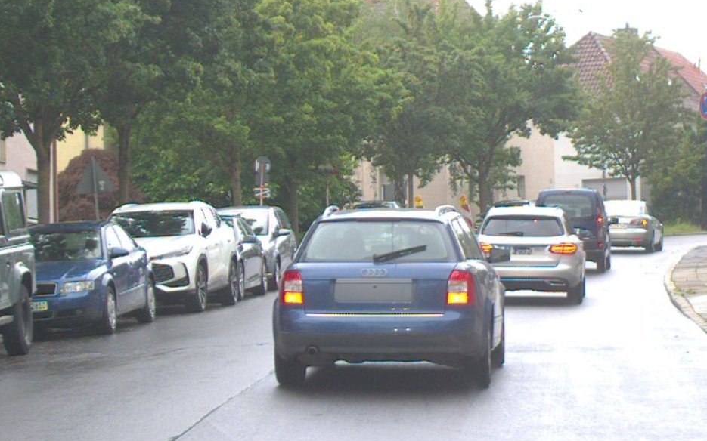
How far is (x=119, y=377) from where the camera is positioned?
76.0ft

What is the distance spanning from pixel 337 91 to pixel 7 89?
2688 centimetres

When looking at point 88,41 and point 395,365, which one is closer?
point 395,365

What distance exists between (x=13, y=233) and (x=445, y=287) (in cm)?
758

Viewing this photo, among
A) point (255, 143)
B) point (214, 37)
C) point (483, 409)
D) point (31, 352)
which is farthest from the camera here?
point (255, 143)

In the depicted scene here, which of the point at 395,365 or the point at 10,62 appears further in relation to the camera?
the point at 10,62

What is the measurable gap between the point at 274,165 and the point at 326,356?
158ft

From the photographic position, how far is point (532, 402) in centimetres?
1963

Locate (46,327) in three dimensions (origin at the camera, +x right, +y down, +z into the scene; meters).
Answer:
(-3.30, 1.14, 27.75)

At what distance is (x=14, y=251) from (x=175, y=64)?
14.7 m

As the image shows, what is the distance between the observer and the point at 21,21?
33056 mm

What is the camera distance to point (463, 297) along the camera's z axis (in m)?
19.4

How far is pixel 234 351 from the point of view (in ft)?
85.5

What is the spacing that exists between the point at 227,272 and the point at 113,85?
5196mm

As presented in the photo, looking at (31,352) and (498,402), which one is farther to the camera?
(31,352)

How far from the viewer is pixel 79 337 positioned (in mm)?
31900

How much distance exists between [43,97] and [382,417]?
2567 centimetres

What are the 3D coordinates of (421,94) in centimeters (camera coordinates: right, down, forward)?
(184, -342, 7044)

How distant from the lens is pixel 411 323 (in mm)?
19447

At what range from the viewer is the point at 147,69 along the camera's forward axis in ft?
136

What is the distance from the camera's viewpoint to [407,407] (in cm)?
1919

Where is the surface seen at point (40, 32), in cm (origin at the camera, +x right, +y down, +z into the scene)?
(-421, -253, 3479)

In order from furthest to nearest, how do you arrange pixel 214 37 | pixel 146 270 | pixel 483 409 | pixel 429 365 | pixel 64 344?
pixel 214 37 > pixel 146 270 > pixel 64 344 > pixel 429 365 > pixel 483 409
